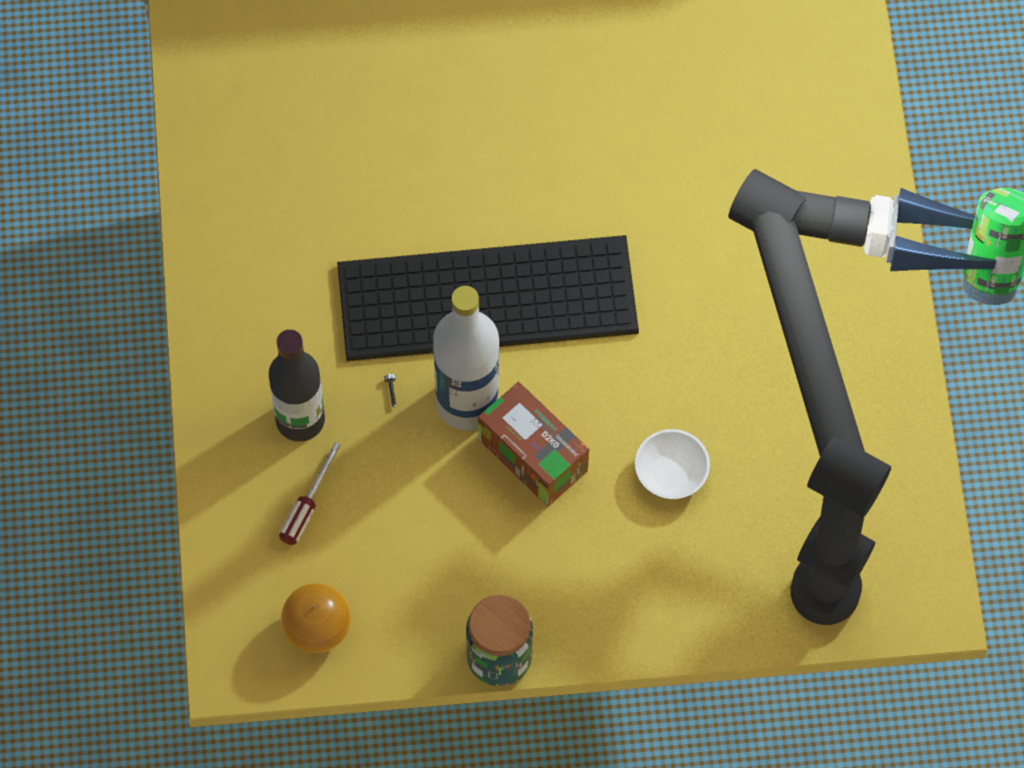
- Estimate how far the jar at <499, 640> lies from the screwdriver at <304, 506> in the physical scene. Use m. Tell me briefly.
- Taking depth into account, the screwdriver at <304, 506> and the jar at <499, 640> are 0.32 meters apart.
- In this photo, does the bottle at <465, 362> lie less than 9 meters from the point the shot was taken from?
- yep
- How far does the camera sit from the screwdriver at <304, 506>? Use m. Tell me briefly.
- Looking through the camera, the screwdriver at <304, 506> is about 3.97 meters away.
